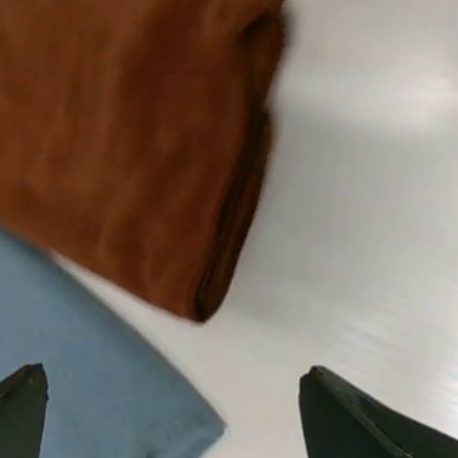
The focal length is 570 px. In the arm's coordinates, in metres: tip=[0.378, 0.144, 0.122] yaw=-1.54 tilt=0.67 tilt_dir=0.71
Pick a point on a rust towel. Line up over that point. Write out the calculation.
Rust towel: pixel (43, 105)
Spot straight below the gripper: (305, 252)
Error right in the image ≈ -0.136 m
Error up in the image ≈ 0.065 m
Image right, in the arm's axes = (cos(yaw), sin(yaw)) = (cos(-1.54), sin(-1.54)) = (0.031, -1.000)
Image up, in the arm's axes = (-sin(yaw), cos(yaw)) = (1.000, 0.031)
Move = error right * image right + error up * image up = -0.136 * (0.031, -1.000) + 0.065 * (1.000, 0.031) = (0.061, 0.138) m
Target = tip + move = (0.378, 0.144) + (0.061, 0.138) = (0.439, 0.282) m
Length of the move = sqrt(0.061^2 + 0.138^2) = 0.151 m
Already lined up (within 0.02 m)? 0.151 >= 0.02, so no
